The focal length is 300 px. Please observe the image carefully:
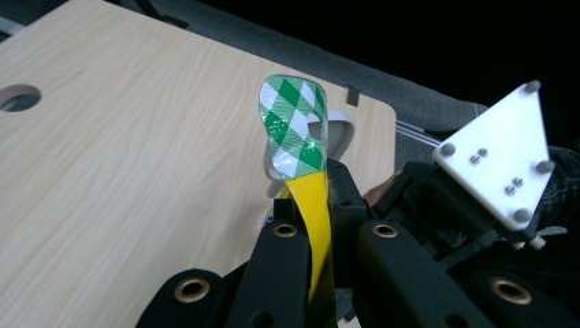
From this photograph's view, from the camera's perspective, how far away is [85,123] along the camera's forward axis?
14.93 inches

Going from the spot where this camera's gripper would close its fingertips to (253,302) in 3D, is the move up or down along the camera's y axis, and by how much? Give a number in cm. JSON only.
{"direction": "down", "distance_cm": 1.7}

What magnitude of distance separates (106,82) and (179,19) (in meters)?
1.28

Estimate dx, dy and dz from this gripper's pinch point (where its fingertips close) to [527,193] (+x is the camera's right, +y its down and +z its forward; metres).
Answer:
(0.114, 0.008, 0.040)

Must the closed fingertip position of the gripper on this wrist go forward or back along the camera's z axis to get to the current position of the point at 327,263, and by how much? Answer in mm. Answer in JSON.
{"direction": "back", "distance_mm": 39}

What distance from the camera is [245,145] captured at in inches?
16.52

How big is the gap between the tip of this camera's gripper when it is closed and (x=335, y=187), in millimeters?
23

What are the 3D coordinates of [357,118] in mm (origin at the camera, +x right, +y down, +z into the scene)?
(116, -79, 510)

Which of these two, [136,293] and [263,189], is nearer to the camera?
[136,293]

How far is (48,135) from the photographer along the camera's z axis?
0.36m

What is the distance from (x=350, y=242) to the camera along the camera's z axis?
8.0 cm

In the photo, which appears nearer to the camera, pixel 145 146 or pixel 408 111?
pixel 145 146

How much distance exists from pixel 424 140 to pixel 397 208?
4.600 ft

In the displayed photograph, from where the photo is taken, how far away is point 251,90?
0.48m

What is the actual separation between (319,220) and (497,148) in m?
0.13

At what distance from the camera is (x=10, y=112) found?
0.36 metres

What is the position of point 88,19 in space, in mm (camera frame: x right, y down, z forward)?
(-335, -240, 488)

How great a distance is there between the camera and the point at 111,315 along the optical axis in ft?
0.90

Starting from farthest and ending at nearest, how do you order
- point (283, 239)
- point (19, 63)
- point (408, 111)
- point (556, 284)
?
point (408, 111)
point (19, 63)
point (556, 284)
point (283, 239)

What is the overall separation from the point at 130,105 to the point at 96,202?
0.491ft

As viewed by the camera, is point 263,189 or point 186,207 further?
point 263,189

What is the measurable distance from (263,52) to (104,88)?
121.1 centimetres

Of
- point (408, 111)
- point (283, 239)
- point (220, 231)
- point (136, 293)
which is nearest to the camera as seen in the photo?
point (283, 239)

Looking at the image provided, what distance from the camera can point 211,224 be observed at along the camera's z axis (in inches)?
13.57

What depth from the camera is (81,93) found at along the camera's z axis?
15.88 inches

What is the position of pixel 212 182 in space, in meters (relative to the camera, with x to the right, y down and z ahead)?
(-0.098, 0.023, 0.375)

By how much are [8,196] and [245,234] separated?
251 millimetres
